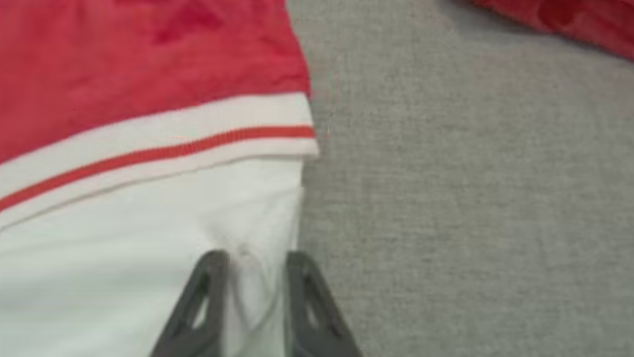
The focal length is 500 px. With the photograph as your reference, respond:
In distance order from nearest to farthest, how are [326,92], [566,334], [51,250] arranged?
[51,250] < [566,334] < [326,92]

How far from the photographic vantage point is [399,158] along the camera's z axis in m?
0.15

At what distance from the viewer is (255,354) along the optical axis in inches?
4.16

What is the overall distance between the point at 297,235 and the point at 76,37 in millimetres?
87

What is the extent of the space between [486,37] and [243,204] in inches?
4.34

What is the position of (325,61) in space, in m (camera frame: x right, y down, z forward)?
(0.002, -0.037, 0.164)

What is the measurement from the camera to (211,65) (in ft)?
0.47

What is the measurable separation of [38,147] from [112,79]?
2.8 centimetres

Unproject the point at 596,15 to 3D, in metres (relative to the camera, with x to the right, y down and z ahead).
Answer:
(0.090, -0.052, 0.179)

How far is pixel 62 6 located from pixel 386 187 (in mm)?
111

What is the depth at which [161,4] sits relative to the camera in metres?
0.15

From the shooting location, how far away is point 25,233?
11.1cm

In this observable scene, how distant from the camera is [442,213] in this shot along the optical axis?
0.466ft

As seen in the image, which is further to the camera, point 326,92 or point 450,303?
point 326,92

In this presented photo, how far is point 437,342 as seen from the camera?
123mm

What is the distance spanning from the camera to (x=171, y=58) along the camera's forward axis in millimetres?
142

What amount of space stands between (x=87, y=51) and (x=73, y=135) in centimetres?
2.9

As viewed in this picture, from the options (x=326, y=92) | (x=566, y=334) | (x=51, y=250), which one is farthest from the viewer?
(x=326, y=92)

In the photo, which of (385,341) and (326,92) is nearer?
(385,341)

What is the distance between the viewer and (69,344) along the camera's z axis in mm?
101

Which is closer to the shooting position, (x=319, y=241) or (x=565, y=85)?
(x=319, y=241)

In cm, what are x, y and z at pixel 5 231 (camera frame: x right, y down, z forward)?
(-7.4, 1.2, 11.0)

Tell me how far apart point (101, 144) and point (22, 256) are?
0.115 feet
